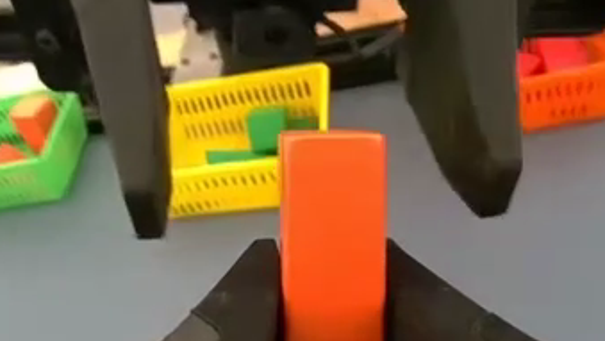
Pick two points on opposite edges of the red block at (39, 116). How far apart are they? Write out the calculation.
Real size: about 4.1 cm
Edge pixels: (22, 134), (54, 102)
Size in the image = sqrt((54 - 22)^2 + (134 - 102)^2) = 45 px
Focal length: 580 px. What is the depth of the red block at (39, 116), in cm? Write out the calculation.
Distance from the camera = focal length * real size / size in the image = 580 * 4.1 / 45 = 52.8 cm
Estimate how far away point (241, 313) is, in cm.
7.6
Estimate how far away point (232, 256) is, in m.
0.411
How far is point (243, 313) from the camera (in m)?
0.076
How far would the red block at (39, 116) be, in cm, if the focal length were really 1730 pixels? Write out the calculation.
Distance from the camera = focal length * real size / size in the image = 1730 * 4.1 / 45 = 157.6 cm
